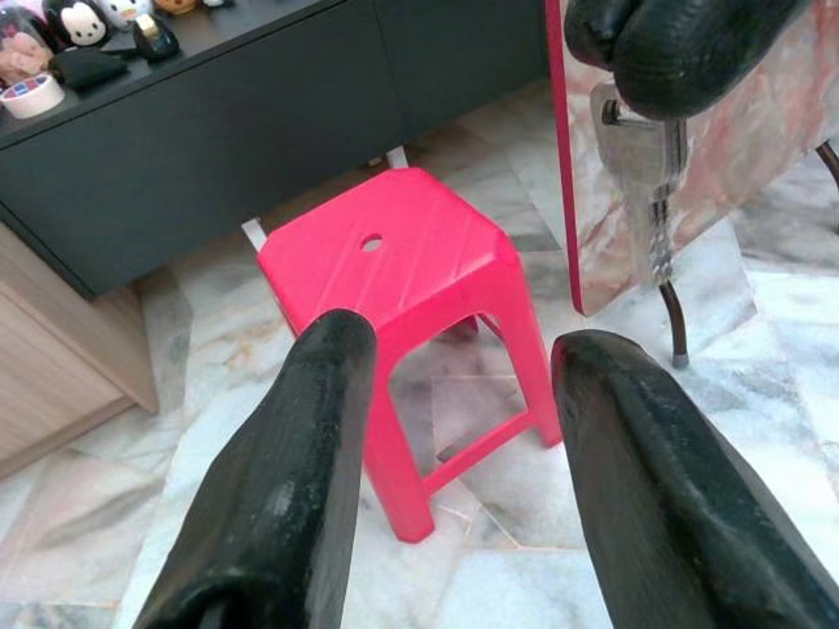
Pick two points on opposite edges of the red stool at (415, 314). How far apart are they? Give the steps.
Physical size ≈ 44.4 cm
Opposite edges: (352, 188), (486, 454)
Apparent size = √((486 − 352)² + (454 − 188)²) = 298 px
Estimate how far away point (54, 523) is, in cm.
102.1
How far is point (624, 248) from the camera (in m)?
0.739
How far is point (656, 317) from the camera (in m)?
1.036
